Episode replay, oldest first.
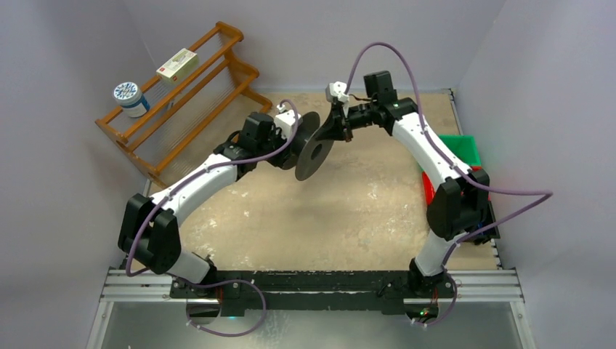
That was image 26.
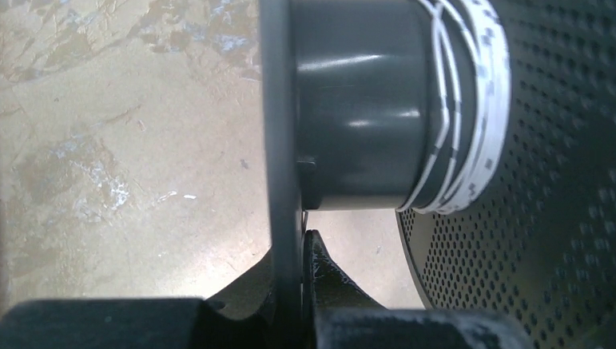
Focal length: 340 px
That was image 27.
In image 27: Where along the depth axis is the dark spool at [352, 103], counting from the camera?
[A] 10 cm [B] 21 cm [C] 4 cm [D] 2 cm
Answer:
A
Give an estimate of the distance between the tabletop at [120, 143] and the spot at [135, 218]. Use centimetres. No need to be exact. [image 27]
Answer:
6 cm
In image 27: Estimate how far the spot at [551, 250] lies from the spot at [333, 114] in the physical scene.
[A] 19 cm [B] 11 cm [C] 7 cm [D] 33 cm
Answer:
C
